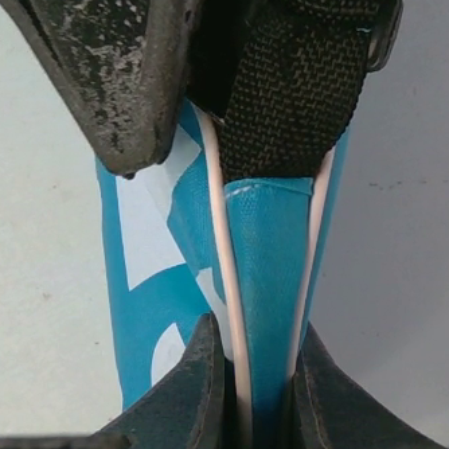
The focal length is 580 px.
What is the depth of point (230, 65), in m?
0.096
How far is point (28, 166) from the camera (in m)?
0.316
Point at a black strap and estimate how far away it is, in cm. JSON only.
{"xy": [323, 26], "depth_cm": 9.5}
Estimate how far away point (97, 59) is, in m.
0.088
